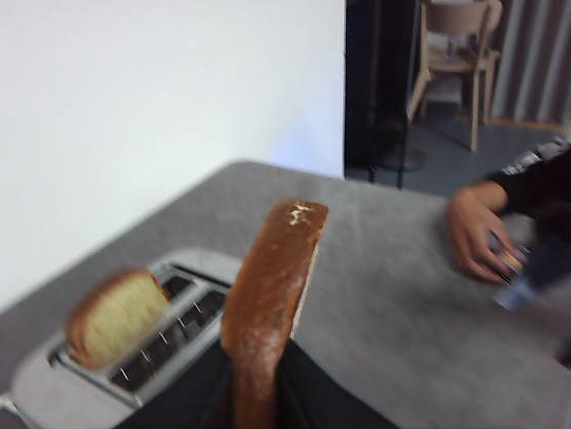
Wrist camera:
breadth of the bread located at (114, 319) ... 6.4 centimeters
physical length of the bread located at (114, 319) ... 10.3 centimeters
